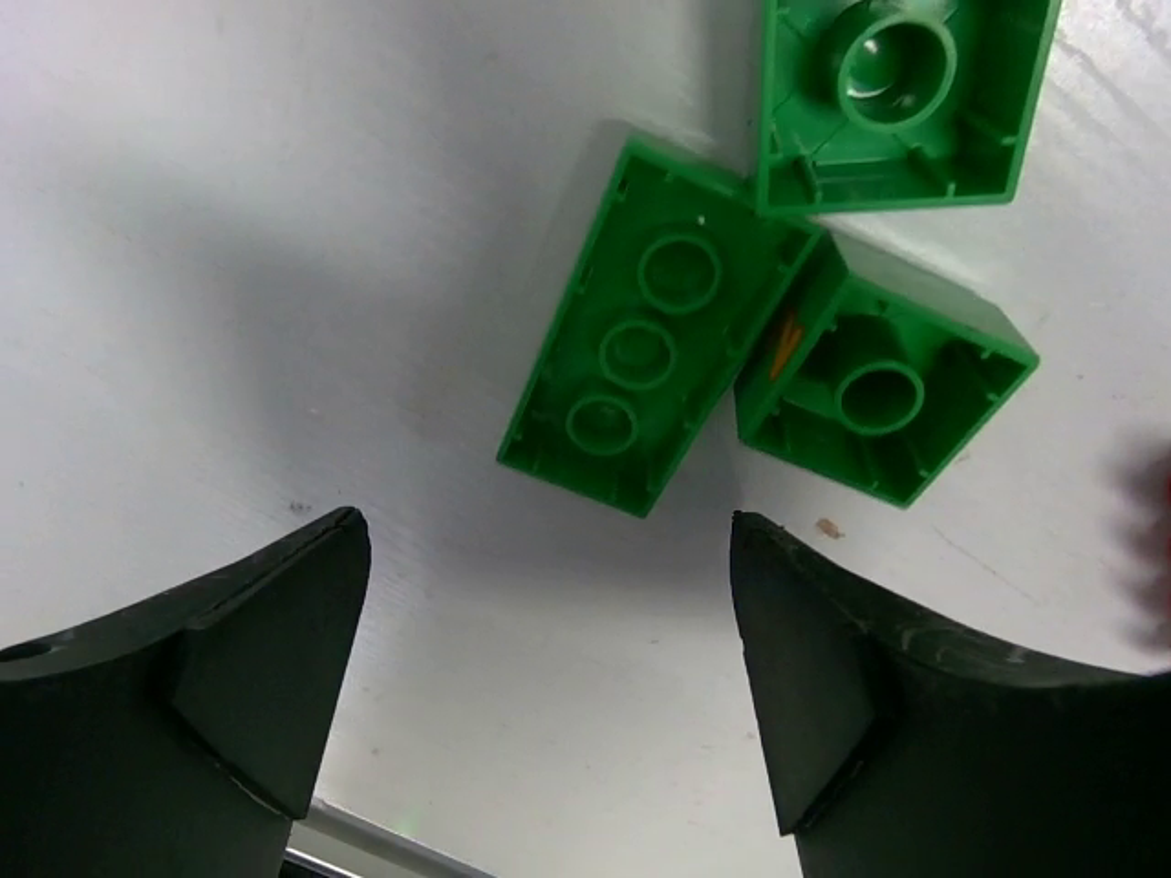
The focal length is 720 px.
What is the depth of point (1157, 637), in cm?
16.0
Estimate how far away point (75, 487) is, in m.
0.18
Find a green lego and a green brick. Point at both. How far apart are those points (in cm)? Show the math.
Green lego: pixel (897, 101), depth ≈ 9.6 cm
Green brick: pixel (681, 278), depth ≈ 11.5 cm
Offset across the image ≈ 3.3 cm
Depth offset = 11.5 − 9.6 = 1.9 cm
Distance = √(offset across the image² + depth offset²) = √(3.3² + 1.9²) = 3.8 cm
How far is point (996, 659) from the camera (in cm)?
7.3
